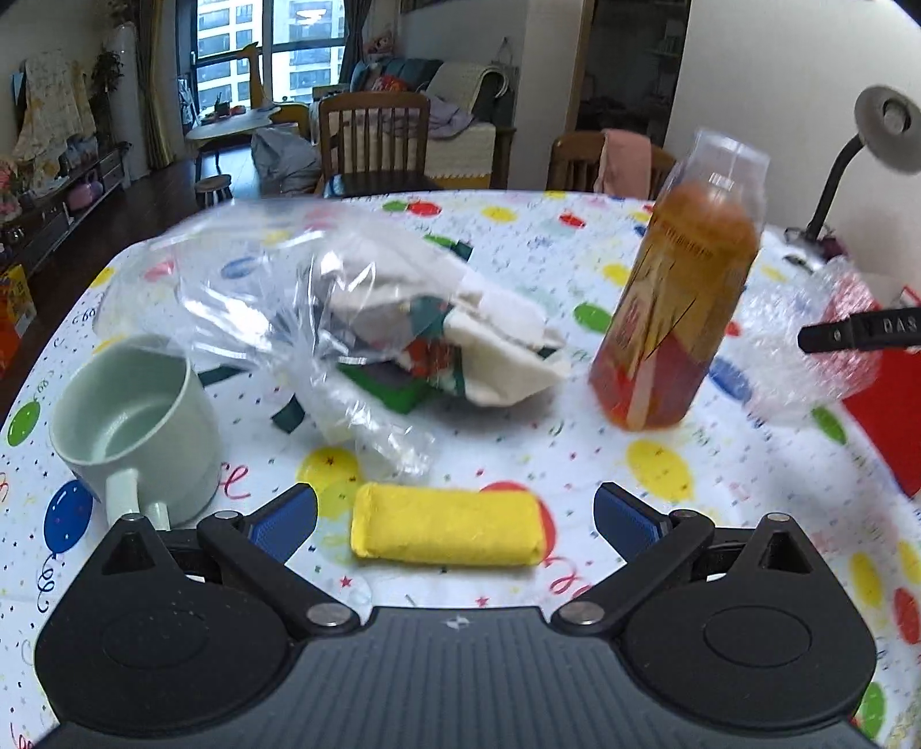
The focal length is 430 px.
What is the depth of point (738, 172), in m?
0.164
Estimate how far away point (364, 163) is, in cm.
162.7
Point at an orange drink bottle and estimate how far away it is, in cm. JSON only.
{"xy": [674, 311], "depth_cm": 21.2}
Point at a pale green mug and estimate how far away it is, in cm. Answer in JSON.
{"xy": [136, 427], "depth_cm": 20.8}
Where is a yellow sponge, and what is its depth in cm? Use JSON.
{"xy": [446, 533], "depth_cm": 19.0}
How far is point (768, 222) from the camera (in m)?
0.810
